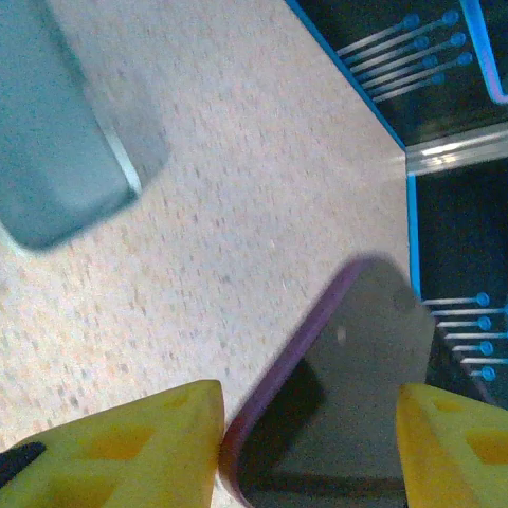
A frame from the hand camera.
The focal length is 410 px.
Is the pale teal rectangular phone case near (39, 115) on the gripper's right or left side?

left

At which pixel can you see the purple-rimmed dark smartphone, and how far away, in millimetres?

(357, 370), 105 mm

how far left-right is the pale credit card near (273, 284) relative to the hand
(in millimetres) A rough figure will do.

Not visible

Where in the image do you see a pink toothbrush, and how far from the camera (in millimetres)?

Can't see any pink toothbrush

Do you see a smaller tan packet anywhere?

No

